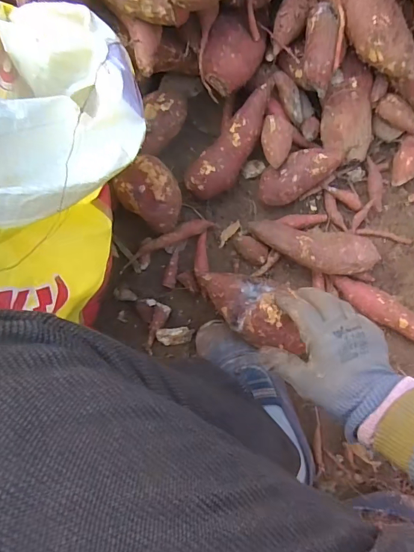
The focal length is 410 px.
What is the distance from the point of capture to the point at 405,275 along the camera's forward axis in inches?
21.57

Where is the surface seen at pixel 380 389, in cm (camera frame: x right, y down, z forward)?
(15.0, 9.8, 35.1)

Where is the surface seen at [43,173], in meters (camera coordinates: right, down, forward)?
(-0.111, -0.070, 0.282)

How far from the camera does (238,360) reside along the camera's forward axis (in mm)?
524

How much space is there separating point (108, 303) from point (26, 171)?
1.073ft

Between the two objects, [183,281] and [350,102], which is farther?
[183,281]

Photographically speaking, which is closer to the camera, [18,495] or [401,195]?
[18,495]

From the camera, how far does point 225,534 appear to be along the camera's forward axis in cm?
16.5

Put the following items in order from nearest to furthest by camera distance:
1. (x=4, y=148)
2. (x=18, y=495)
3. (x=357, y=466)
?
(x=18, y=495)
(x=4, y=148)
(x=357, y=466)

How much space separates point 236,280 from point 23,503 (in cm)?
39.0

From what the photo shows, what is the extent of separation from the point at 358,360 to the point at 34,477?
0.299m

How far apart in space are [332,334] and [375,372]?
4.9cm

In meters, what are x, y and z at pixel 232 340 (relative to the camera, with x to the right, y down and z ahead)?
(0.034, 0.084, 0.537)

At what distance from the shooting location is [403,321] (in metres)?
0.511

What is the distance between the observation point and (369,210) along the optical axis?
54.4 centimetres

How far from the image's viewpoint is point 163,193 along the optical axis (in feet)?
1.686

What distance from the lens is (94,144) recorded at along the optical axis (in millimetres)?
295

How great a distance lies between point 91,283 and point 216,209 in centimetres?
24.0

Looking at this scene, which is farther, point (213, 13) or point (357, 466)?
point (357, 466)

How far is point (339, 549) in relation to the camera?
193mm

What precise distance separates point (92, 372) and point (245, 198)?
1.437ft

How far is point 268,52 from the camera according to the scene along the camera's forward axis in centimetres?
50.1

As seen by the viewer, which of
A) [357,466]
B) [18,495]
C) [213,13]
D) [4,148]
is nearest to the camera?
[18,495]
